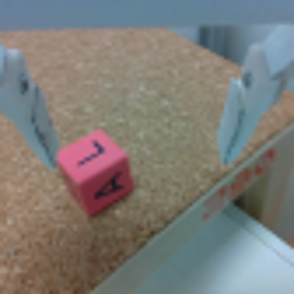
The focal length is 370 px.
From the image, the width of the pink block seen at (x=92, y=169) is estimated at 4.0 cm.
